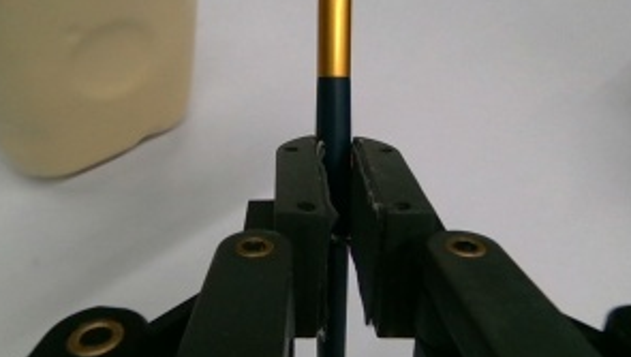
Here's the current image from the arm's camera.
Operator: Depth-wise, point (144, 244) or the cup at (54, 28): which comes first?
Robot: the cup at (54, 28)
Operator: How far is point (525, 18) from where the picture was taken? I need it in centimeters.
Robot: roughly 35.1 cm
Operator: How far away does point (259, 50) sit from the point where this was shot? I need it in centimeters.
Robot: roughly 26.3 cm
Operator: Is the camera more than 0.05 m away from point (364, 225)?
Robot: yes
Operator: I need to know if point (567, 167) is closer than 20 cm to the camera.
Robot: no
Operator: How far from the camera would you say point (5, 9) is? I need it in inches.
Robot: roughly 4.7 in
